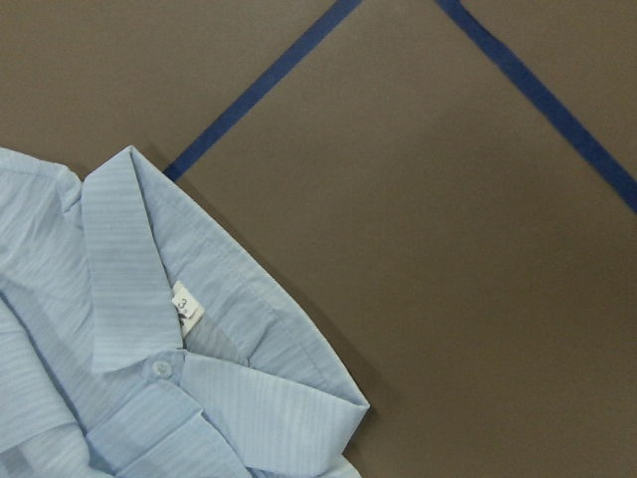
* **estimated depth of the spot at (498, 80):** 9.0 inches
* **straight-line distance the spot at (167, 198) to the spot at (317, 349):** 4.8 inches
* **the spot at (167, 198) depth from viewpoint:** 10.6 inches
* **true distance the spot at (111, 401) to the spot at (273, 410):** 4.1 inches
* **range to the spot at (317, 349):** 9.8 inches
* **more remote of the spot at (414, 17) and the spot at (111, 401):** The spot at (111, 401)
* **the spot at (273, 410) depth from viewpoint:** 10.0 inches
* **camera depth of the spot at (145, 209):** 10.7 inches
